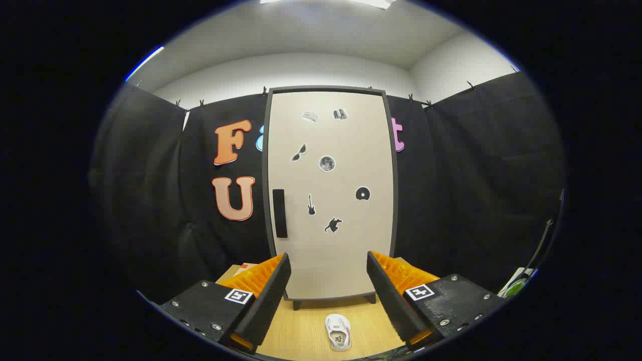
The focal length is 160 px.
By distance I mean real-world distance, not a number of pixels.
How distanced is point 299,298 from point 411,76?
1.954m

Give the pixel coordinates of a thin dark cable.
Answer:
[539,243]

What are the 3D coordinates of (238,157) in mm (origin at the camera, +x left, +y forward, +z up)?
(529, 883, 208)

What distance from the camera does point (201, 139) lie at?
2.762 ft

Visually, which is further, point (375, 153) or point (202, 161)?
point (202, 161)

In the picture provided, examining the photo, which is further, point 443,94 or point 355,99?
point 443,94

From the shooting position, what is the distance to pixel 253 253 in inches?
36.31

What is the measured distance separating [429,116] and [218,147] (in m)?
1.523

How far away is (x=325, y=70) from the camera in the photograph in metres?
0.989

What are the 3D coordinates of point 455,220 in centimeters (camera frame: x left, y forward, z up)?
(-86.1, 82.3, -25.4)

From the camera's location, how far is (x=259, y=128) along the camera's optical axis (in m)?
0.883

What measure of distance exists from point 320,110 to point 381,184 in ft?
0.943

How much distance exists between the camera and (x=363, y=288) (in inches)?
17.24

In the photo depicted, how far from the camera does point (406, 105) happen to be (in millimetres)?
991

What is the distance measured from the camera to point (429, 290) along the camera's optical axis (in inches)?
2.41

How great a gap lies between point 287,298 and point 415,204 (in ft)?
3.243

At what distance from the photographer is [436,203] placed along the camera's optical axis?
1.003 meters

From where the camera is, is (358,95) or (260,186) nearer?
(358,95)
